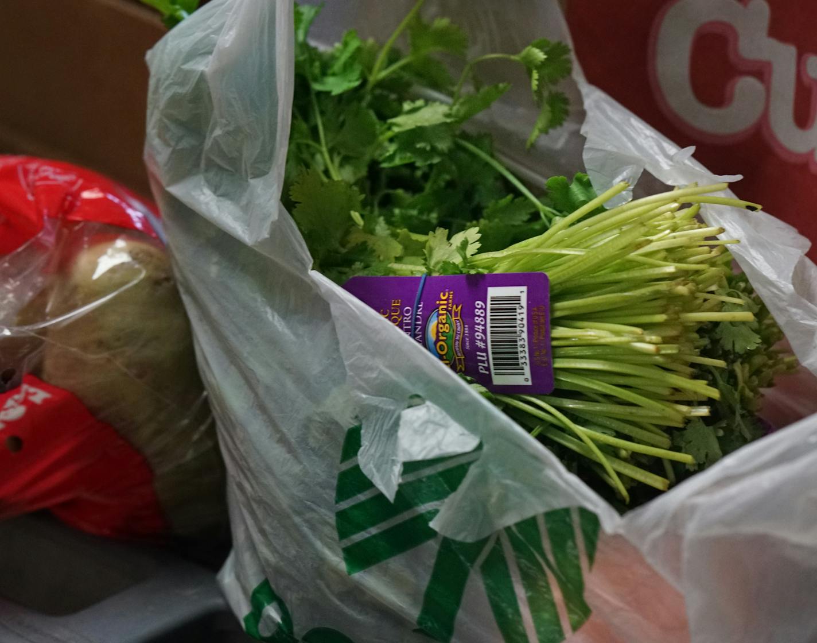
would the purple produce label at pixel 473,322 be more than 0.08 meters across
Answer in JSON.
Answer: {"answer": false}
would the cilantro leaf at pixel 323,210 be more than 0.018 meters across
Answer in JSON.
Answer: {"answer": true}
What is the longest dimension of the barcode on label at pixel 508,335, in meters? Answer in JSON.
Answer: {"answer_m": 0.036}
